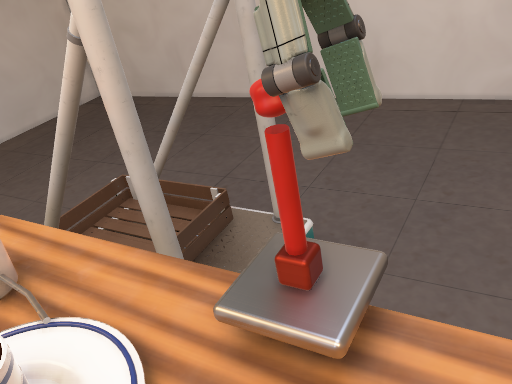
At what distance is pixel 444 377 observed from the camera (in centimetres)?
37.8

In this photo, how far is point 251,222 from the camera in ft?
5.187

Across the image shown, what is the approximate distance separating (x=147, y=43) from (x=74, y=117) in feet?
10.137

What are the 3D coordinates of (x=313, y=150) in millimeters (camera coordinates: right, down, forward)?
(30, -22, 239)

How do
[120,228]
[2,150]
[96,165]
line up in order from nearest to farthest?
[120,228] → [96,165] → [2,150]

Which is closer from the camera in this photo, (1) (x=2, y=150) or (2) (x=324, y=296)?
(2) (x=324, y=296)

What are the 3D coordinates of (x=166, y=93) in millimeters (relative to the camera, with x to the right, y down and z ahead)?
(-789, -868, 4029)

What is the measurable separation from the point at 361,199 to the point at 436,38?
1308 mm

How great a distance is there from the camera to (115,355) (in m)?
0.439

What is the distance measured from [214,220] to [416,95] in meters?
1.965

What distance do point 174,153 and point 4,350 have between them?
100.89 inches

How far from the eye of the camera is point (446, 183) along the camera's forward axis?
6.626ft

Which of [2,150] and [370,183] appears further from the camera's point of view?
[2,150]

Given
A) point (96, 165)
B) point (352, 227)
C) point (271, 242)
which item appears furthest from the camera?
point (96, 165)

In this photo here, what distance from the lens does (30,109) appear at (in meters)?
3.902

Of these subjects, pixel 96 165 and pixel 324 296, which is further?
pixel 96 165

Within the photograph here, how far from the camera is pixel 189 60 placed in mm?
3714

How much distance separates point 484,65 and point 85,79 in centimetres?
340.6

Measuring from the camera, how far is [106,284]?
1.873 feet

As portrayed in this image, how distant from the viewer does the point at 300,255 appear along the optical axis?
0.407 meters

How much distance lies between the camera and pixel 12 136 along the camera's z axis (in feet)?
12.449

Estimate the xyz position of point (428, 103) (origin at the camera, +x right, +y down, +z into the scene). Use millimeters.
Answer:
(1074, -551, 2846)

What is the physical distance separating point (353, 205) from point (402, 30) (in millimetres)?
1382
